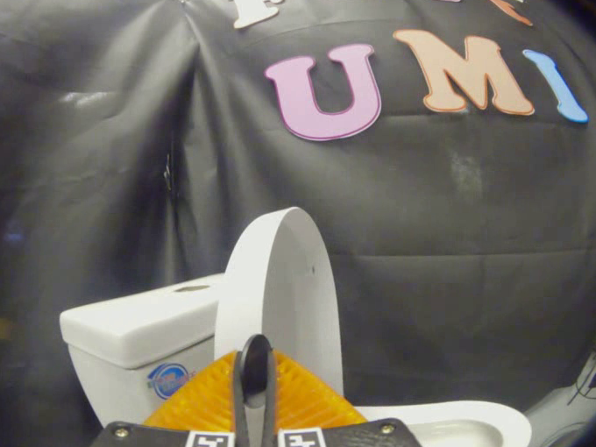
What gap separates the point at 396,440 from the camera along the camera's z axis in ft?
0.185

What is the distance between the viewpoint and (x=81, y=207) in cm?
43.6

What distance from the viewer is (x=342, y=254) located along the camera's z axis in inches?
26.76

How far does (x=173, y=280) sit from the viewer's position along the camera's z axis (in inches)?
23.36

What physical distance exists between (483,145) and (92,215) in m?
0.878

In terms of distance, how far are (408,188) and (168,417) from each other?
2.188 ft

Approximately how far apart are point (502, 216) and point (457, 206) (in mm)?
124

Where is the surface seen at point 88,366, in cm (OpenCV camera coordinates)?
(-18.0, 14.3, 17.2)

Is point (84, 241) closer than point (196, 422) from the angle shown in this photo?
No

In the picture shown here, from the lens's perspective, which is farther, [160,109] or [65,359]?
[160,109]

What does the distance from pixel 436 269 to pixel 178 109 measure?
2.674ft

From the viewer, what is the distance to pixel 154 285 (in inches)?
22.02

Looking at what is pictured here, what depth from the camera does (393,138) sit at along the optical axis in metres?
0.650

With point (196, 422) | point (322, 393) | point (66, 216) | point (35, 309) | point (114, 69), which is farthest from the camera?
point (114, 69)

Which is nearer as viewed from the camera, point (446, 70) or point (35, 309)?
point (35, 309)

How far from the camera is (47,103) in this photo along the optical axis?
1.274 feet

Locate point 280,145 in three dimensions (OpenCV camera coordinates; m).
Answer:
(-0.041, -0.244, 0.750)

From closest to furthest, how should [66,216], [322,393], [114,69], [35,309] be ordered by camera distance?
[322,393] → [35,309] → [66,216] → [114,69]

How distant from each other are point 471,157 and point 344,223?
37.1cm

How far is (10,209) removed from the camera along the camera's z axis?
0.323 m

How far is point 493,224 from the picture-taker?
21.88 inches

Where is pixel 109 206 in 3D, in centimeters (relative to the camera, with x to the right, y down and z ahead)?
(-37.2, -4.7, 48.6)

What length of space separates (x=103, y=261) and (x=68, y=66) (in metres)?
0.570
